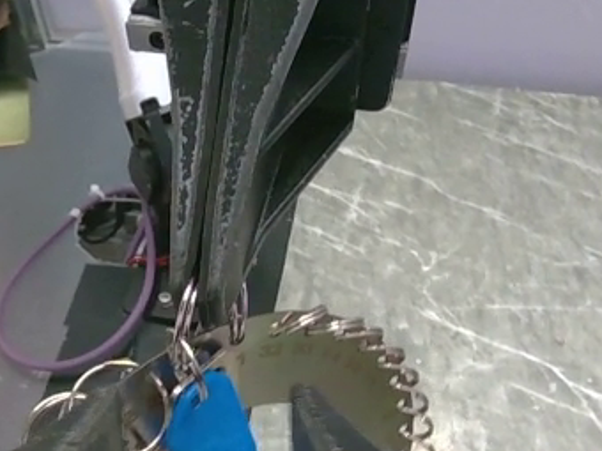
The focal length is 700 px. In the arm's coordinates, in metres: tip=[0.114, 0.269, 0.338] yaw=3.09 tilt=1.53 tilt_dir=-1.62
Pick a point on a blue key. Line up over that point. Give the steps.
Blue key: pixel (209, 439)
Where the gripper would land: (206, 411)
Gap right in the image ~ 0.000 m
Gap up in the image ~ -0.002 m
Image right, in the arm's axes = (cos(yaw), sin(yaw)) = (cos(3.09), sin(3.09)) = (-0.999, 0.052)
Image up, in the arm's axes = (-sin(yaw), cos(yaw)) = (-0.052, -0.999)
Move = gap right * image right + gap up * image up = 0.000 * (-0.999, 0.052) + (-0.002) * (-0.052, -0.999) = (0.000, 0.002) m
Goal = tip + move = (0.114, 0.269) + (0.000, 0.002) = (0.114, 0.271) m
Distance to move = sqrt(0.000**2 + 0.002**2) = 0.002 m
Already lined up (within 0.02 m)? 0.002 < 0.02, so yes
